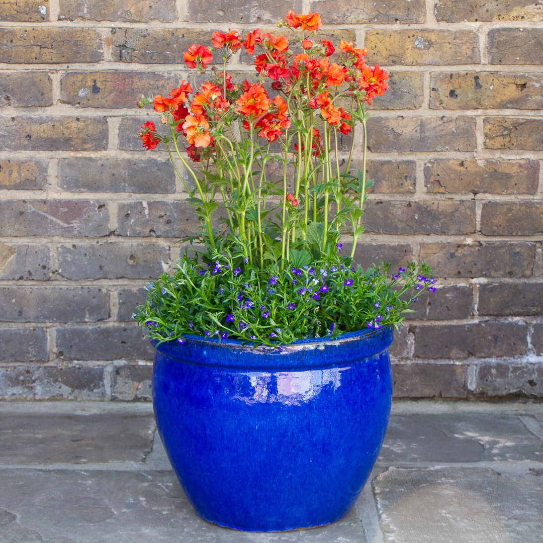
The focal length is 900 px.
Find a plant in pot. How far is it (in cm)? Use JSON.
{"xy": [274, 283], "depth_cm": 132.1}
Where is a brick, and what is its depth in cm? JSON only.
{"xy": [480, 259], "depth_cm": 180.1}
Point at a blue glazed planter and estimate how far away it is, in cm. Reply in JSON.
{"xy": [273, 425], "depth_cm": 127.7}
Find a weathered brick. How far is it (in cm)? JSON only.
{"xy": [113, 87], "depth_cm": 177.0}
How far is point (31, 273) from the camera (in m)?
1.81
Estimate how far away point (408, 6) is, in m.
1.75
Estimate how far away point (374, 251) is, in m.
1.80
